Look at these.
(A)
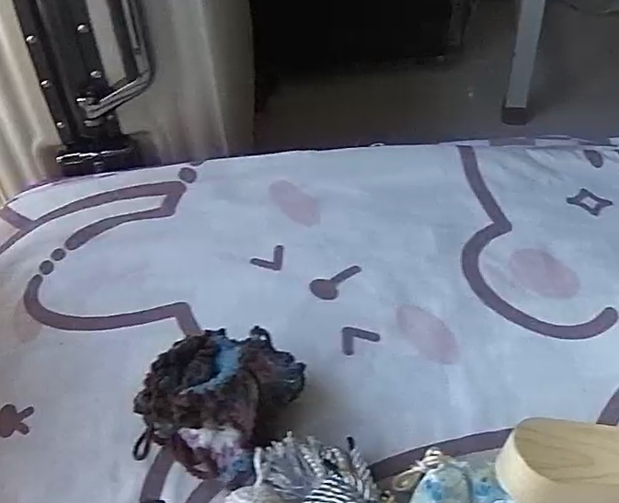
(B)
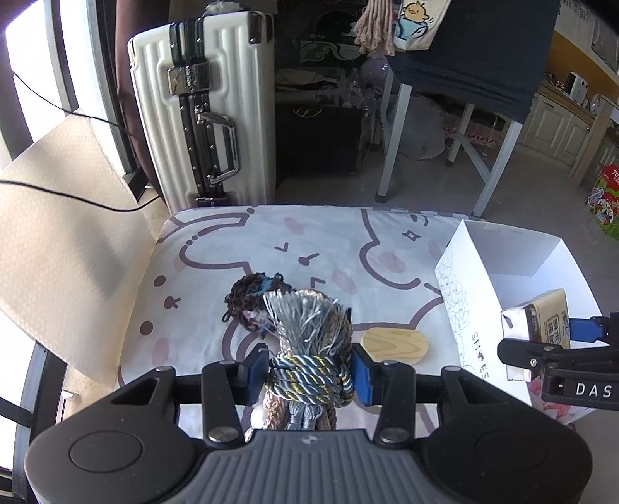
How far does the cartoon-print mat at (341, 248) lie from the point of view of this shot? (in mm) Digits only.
479
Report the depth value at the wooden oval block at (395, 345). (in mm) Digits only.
352
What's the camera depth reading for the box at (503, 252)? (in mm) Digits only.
422
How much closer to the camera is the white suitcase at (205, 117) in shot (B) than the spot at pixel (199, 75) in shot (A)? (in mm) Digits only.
120
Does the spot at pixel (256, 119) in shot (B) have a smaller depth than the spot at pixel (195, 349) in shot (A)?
no
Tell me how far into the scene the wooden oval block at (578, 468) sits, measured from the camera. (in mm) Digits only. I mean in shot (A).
305
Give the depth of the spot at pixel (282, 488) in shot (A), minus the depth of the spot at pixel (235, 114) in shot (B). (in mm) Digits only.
-87
